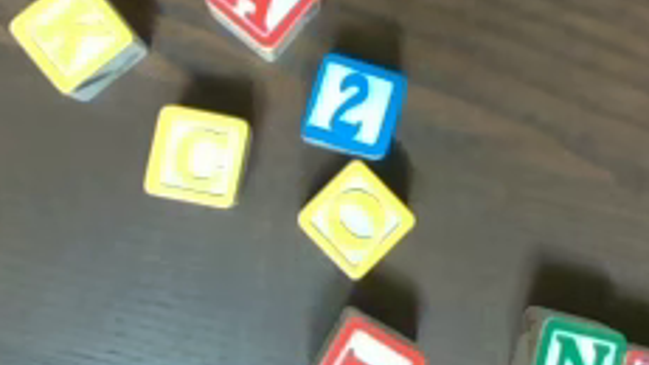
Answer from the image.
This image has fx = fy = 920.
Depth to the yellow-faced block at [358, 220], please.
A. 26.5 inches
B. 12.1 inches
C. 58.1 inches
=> B
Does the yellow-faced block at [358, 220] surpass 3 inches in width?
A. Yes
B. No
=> B
